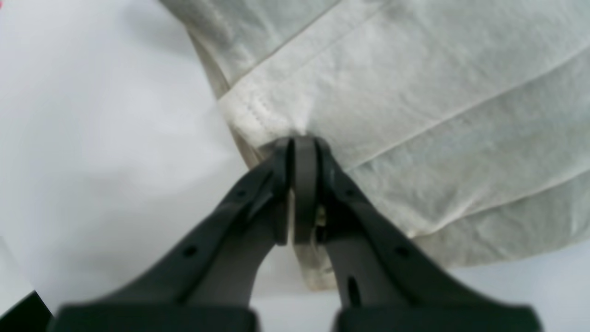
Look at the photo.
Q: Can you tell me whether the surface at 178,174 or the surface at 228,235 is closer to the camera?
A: The surface at 228,235.
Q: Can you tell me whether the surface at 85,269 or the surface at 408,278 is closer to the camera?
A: The surface at 408,278.
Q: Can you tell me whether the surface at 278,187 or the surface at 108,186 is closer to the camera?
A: The surface at 278,187.
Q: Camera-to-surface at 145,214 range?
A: Approx. 15.6 centimetres.
